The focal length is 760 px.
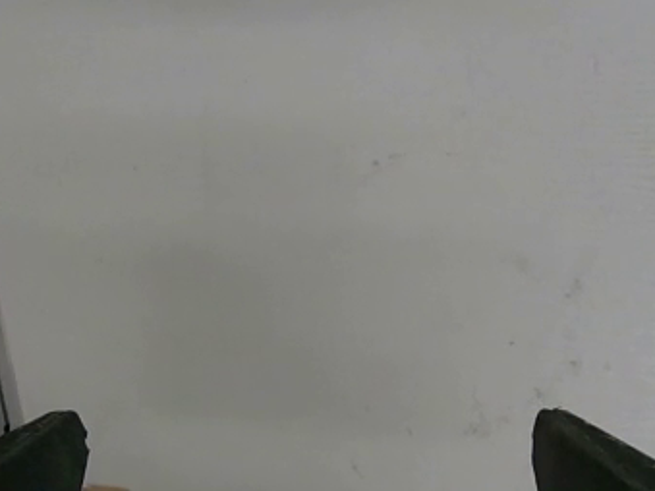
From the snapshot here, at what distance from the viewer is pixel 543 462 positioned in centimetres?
13.8

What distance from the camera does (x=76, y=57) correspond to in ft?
1.117

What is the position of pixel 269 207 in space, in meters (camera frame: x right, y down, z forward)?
(-0.025, -0.016, 0.336)

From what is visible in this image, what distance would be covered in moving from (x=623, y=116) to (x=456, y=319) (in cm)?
10.4

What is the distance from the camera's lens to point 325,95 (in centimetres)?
31.6

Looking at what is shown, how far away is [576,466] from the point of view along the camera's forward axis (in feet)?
0.395

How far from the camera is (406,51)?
30.3cm

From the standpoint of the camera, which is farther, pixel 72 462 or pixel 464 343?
pixel 464 343

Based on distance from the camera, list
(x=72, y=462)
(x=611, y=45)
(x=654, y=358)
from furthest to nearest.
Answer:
1. (x=654, y=358)
2. (x=611, y=45)
3. (x=72, y=462)

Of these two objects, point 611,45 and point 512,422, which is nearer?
point 611,45

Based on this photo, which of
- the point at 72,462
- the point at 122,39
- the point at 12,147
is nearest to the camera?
the point at 72,462

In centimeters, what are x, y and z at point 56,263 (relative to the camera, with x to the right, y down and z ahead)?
(-13.3, 0.9, 37.3)

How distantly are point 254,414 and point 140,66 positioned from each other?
0.168 m

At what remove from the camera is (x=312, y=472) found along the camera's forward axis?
36.8 cm

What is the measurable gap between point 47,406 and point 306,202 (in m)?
0.190

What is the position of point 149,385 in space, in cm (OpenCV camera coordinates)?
(-9.0, 7.1, 37.9)

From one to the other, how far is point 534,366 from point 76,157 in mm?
227

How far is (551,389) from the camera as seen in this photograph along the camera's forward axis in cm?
32.5

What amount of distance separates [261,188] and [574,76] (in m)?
0.134

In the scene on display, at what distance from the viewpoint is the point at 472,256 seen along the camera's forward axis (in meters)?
0.318

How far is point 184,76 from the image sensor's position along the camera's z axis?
33.0cm

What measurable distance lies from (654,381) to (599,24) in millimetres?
145
